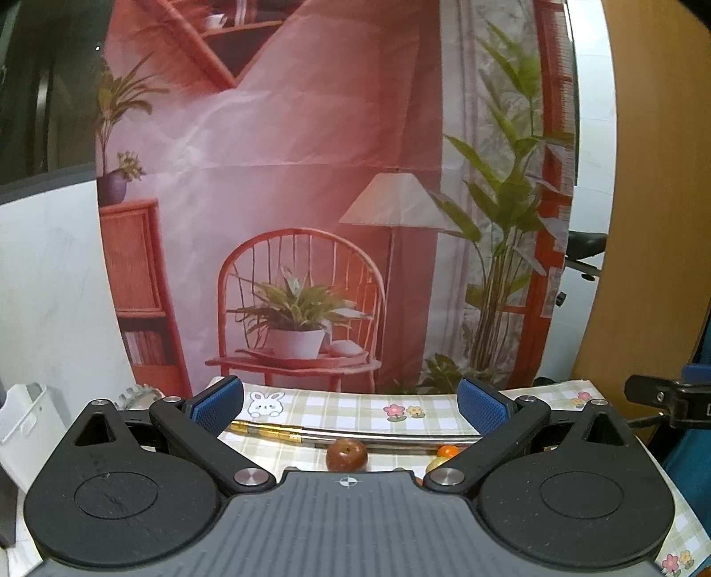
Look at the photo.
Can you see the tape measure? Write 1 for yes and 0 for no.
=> 0
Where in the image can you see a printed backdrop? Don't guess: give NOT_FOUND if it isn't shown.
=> x=310, y=199
